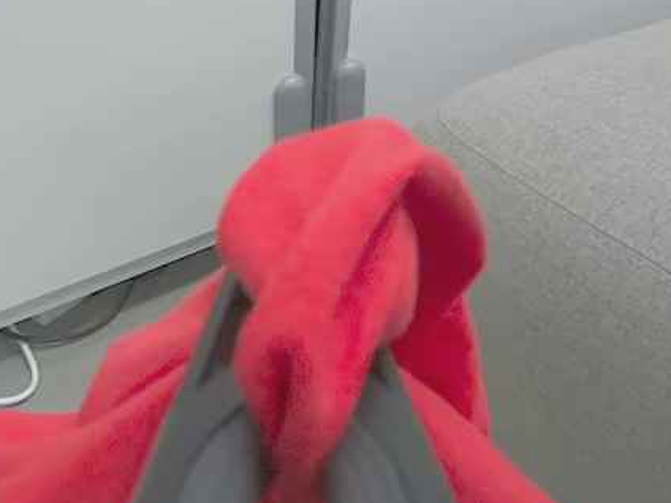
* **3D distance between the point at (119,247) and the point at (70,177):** 10.2 cm
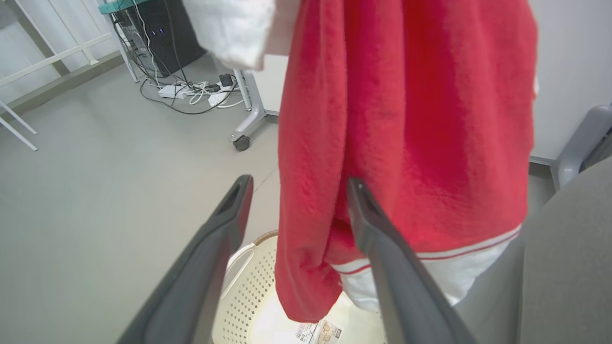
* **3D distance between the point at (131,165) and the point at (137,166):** 4.2 cm
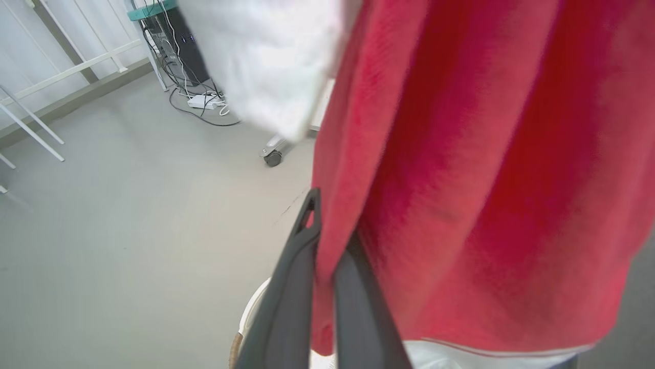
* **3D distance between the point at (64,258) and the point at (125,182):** 35.1 cm
